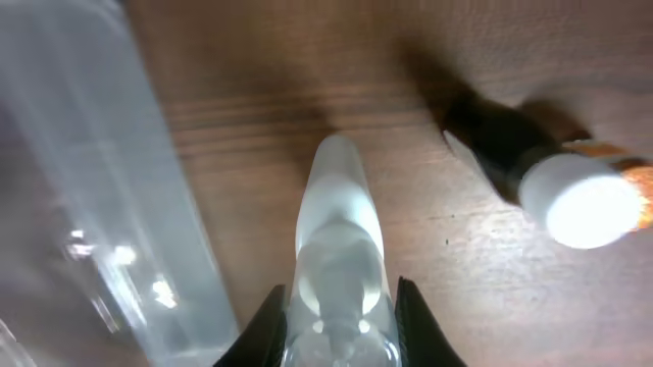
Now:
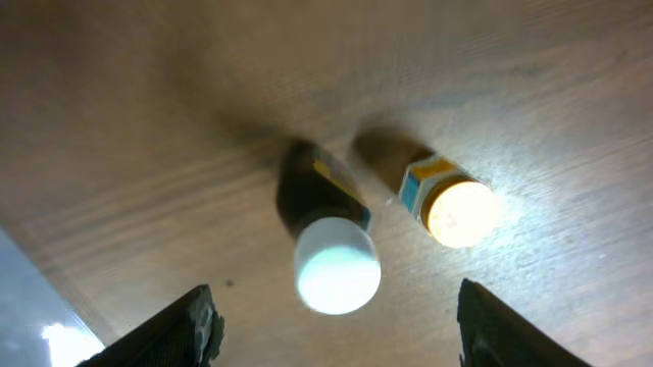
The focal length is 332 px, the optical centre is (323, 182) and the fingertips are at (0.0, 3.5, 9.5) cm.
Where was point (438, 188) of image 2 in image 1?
[625, 164]
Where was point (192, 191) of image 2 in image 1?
[348, 113]
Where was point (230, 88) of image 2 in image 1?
[424, 14]
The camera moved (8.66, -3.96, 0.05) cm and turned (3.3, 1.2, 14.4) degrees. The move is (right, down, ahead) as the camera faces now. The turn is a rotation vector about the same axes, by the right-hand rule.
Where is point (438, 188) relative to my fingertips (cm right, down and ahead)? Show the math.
Same point in image 1: (625, 164)
Lens distortion: small
Corrected for the turn = (625, 164) rotated by (-3.3, -1.2, -14.4) degrees = (599, 111)
Shift in x = 599 − 438 = 161 px
Pixels from centre = 599 − 323 = 276 px
Depth = (focal length × move right − pixels from centre × move ahead) / shift = (332 × 8.66 − 276 × 0.05) / 161 = (2875.12 − 13.8) / 161 = 2861.32 / 161 = 17.8 cm
Right of the camera = (x − centre x) × depth / focal length = (438 − 323) × 17.8 / 332 = 6.2 cm
Down from the camera = (y − centre y) × depth / focal length = (188 − 182) × 17.8 / 332 = 0.3 cm
Offset = (right, down, depth) − fingertips = (6.2, 0.3, 17.8) − (0.0, 3.5, 9.5) = (6.2, -3.2, 8.3) cm
Between the fingers? no
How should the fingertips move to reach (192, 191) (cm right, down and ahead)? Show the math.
Same point in image 1: (348, 113)
Lens distortion: small
Corrected for the turn = (348, 113) rotated by (-3.3, -1.2, -14.4) degrees = (326, 129)
Shift in x = 326 − 192 = 134 px
Pixels from centre = 326 − 323 = 3 px
Depth = (focal length × move right − pixels from centre × move ahead) / shift = (332 × 8.66 − 3 × 0.05) / 134 = (2875.12 − 0.15) / 134 = 2874.97 / 134 = 21.5 cm
Right of the camera = (x − centre x) × depth / focal length = (192 − 323) × 21.5 / 332 = -8.5 cm
Down from the camera = (y − centre y) × depth / focal length = (191 − 182) × 21.5 / 332 = 0.6 cm
Offset = (right, down, depth) − fingertips = (-8.5, 0.6, 21.5) − (0.0, 3.5, 9.5) = (-8.5, -2.9, 12.0) cm
Between the fingers? no
